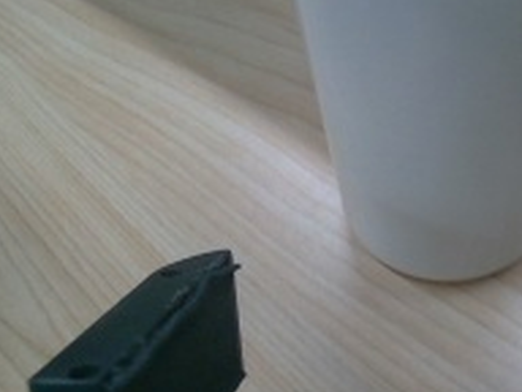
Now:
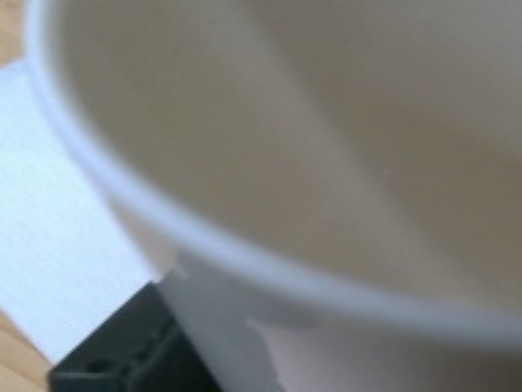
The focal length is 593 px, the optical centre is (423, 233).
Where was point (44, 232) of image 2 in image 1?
out of view
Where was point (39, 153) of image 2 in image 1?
out of view
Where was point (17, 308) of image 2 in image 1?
out of view
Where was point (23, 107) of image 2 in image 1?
out of view
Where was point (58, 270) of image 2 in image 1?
out of view
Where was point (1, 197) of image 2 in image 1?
out of view
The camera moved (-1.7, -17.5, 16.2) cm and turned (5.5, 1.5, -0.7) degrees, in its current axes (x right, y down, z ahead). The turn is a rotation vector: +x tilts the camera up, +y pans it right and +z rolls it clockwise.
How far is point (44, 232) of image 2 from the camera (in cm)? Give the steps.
Same point in image 1: out of view, so can't triangulate
Depth ~ 16.1 cm
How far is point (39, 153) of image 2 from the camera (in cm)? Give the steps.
Same point in image 1: out of view, so can't triangulate
Depth ~ 18.1 cm
